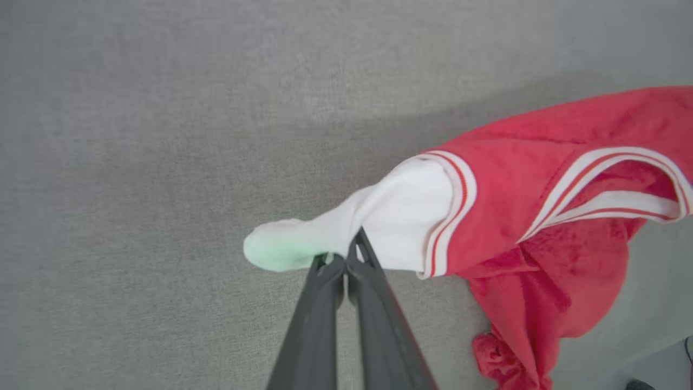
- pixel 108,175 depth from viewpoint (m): 0.213
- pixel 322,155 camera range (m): 0.245
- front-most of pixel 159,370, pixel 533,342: pixel 159,370
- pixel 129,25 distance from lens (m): 0.231
